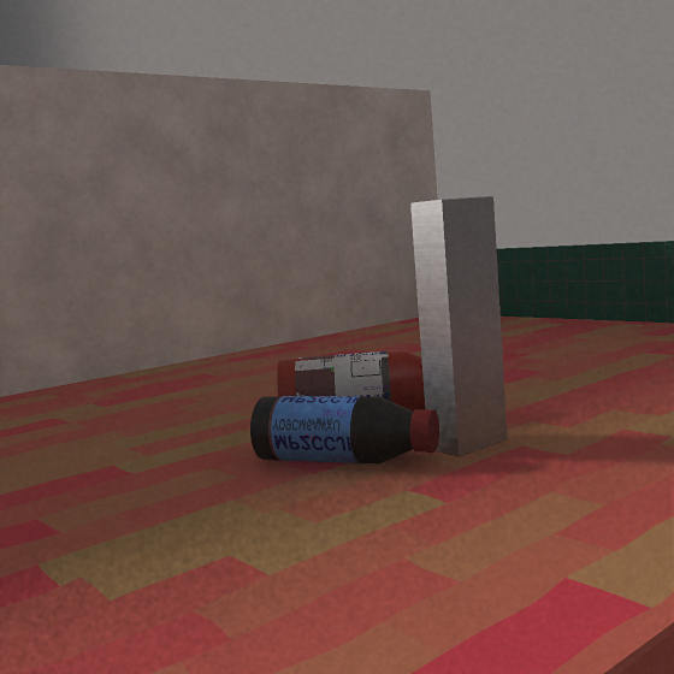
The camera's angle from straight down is 82°.
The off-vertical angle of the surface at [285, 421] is 27°.
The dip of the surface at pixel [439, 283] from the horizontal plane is 90°.
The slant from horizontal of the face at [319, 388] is 72°.
